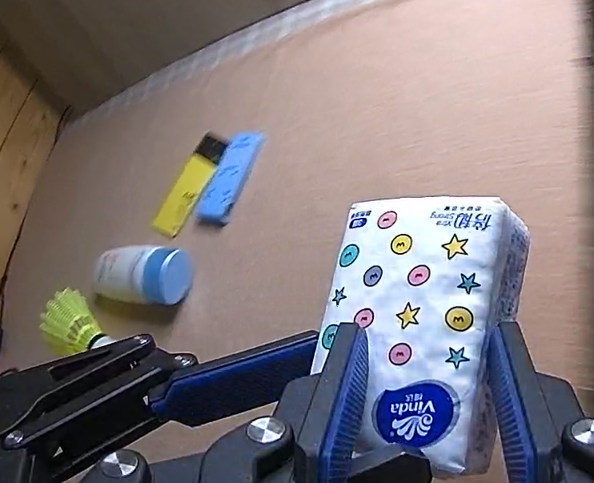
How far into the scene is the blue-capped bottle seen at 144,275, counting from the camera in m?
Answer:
0.373 m
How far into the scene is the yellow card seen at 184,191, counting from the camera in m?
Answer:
0.436 m
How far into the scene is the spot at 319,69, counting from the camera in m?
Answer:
0.388 m
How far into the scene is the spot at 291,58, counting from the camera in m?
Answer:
0.423 m
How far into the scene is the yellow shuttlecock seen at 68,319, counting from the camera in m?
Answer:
0.408 m
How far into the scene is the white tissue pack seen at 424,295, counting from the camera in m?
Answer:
0.127 m
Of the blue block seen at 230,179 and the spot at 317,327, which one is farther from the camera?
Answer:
The blue block seen at 230,179
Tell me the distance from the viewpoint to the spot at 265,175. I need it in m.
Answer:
0.373 m
